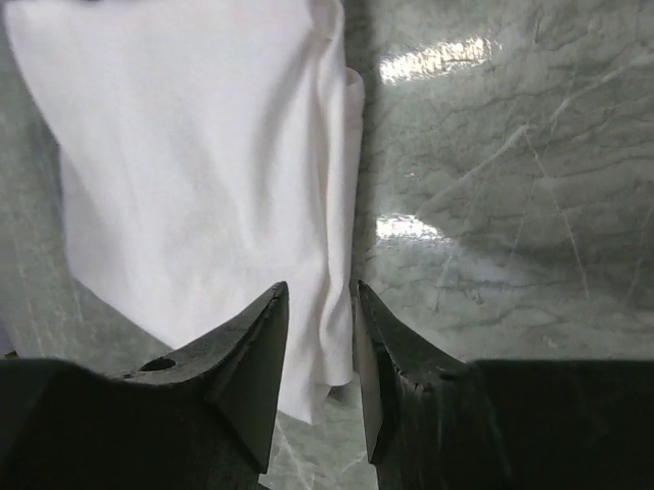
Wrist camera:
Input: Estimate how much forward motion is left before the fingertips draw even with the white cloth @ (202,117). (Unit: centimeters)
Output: 9.4 cm.
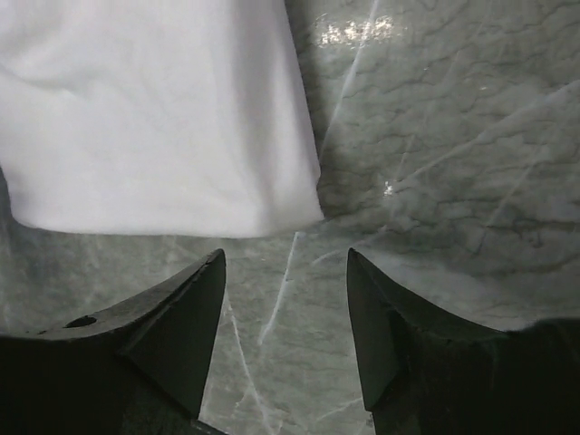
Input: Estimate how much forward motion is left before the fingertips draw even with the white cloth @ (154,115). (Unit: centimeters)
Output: 6.9 cm.
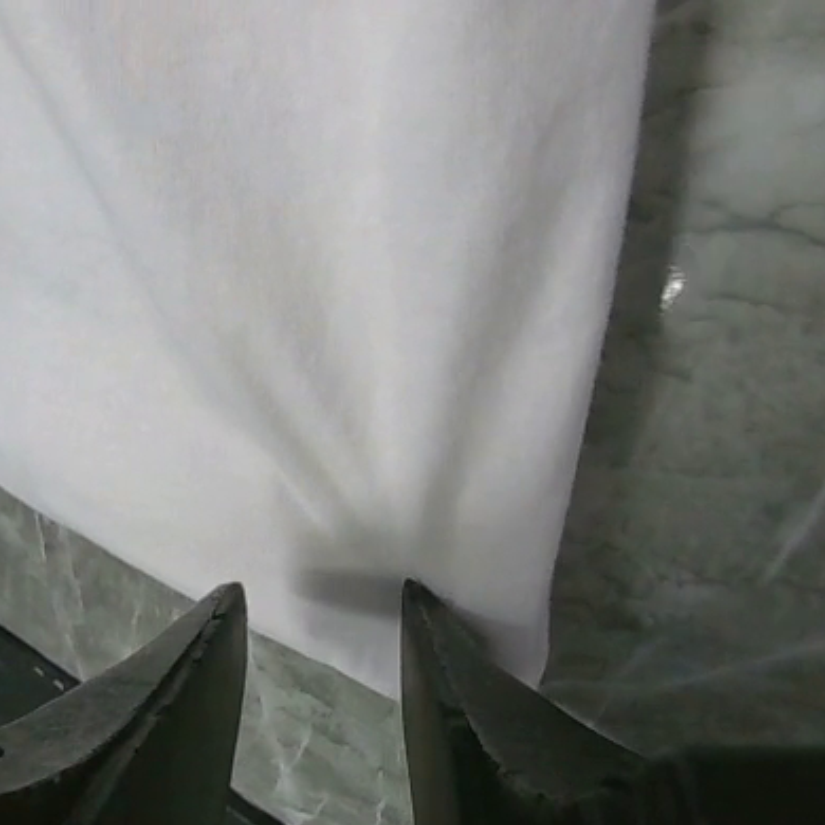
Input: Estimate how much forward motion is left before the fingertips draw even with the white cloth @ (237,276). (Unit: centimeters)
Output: 2.6 cm.
